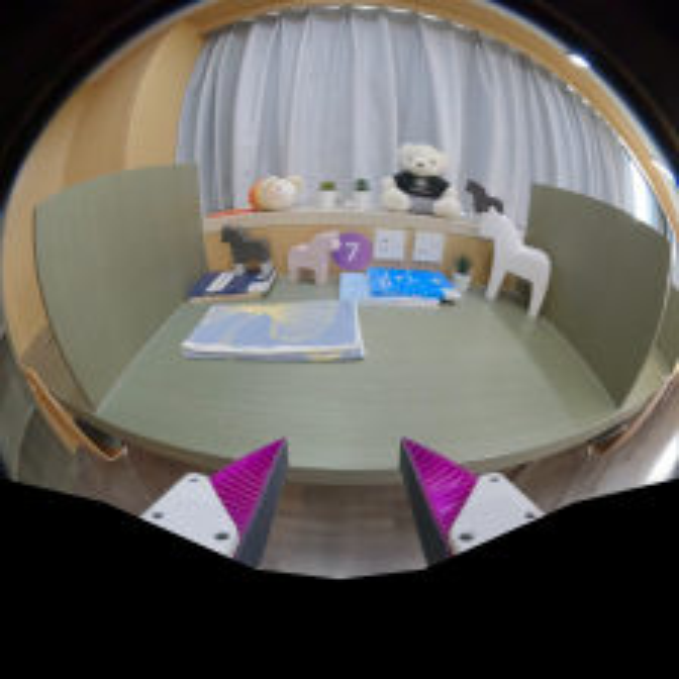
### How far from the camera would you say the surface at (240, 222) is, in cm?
69.6

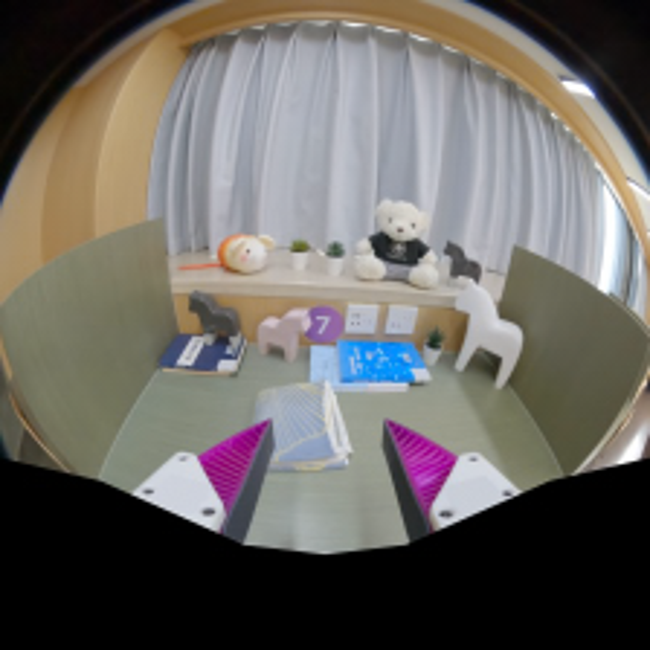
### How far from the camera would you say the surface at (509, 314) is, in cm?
63.4

